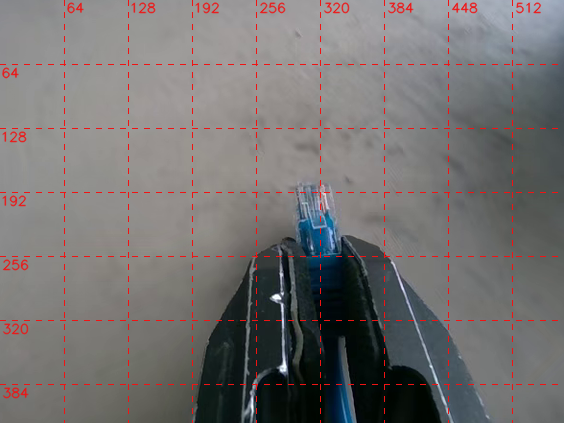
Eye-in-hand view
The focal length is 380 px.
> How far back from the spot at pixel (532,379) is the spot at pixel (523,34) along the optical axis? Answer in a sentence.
It's 0.055 metres farther away.
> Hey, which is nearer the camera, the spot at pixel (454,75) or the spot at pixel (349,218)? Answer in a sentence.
It's the spot at pixel (349,218).
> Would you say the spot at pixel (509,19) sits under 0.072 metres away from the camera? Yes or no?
no
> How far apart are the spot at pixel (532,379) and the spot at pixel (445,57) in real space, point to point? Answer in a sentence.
My estimate is 0.108 metres.
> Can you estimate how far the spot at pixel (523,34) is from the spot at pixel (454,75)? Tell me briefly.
Around 0.034 metres.
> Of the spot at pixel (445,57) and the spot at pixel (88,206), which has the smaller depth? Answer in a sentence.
The spot at pixel (88,206) is closest.
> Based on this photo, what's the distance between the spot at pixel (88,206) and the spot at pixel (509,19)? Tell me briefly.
About 0.166 metres.
